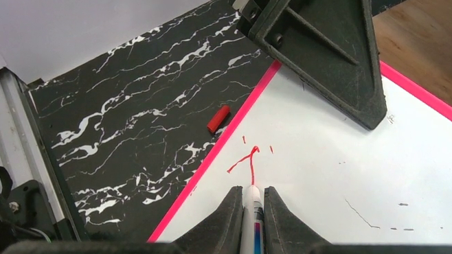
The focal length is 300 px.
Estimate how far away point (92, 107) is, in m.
0.426
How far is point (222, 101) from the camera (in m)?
0.414
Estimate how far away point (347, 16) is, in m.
0.157
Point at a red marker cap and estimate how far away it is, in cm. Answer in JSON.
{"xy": [218, 119], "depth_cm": 39.2}
